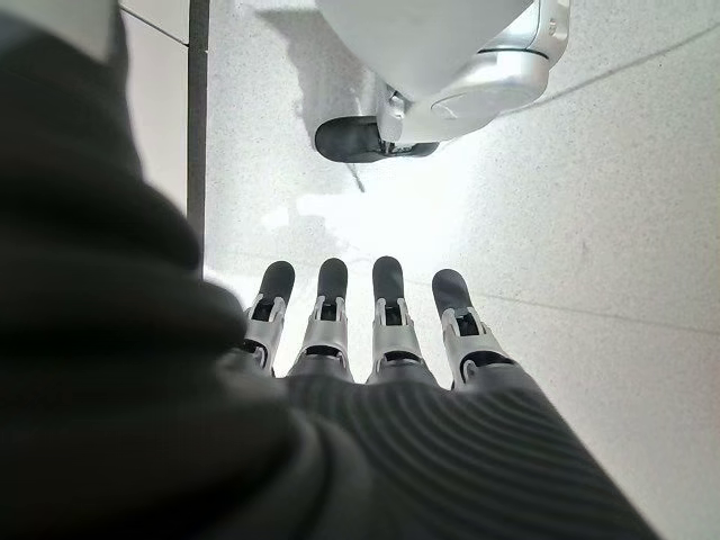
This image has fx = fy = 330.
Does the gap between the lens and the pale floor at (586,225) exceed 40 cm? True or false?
True
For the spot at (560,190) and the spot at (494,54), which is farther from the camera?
The spot at (560,190)
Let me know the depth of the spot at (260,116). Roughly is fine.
Around 51 cm
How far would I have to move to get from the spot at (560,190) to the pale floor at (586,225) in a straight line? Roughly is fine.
Around 7 cm
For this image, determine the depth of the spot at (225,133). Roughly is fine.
Around 52 cm
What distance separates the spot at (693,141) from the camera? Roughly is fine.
Around 45 cm
